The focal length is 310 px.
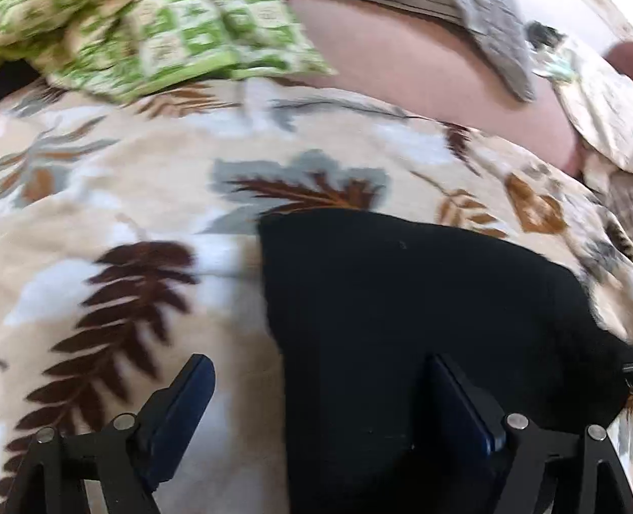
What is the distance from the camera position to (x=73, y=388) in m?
0.10

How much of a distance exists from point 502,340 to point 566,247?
0.940 feet

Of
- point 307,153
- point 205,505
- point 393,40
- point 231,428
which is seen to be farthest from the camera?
point 393,40

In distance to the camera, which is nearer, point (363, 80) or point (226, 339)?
point (226, 339)

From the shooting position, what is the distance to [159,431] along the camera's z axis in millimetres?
65

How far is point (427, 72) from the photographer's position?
0.41 meters

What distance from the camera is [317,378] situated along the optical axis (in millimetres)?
121

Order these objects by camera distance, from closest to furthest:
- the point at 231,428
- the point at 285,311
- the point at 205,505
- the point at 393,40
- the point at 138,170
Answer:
the point at 205,505
the point at 231,428
the point at 285,311
the point at 138,170
the point at 393,40

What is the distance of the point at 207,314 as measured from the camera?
0.15 m

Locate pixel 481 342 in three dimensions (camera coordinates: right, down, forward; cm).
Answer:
(8.3, 4.3, 13.8)

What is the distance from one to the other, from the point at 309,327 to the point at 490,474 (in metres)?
0.09

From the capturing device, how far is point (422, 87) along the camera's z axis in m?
0.43

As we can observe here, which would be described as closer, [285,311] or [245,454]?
[245,454]

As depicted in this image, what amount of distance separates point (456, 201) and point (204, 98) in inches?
10.89

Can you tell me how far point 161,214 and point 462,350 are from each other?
18.8cm

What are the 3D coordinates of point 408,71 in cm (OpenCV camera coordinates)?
(14.2, -29.4, 41.3)

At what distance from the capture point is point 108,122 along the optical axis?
0.22m

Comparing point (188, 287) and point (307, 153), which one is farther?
point (307, 153)

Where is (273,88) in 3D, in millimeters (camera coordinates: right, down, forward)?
(-49, -191, 314)

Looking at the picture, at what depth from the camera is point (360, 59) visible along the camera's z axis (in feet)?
1.32

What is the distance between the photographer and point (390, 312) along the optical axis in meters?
0.14

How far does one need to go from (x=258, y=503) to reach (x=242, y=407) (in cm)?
4.5

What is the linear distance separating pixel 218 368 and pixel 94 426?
0.220 feet
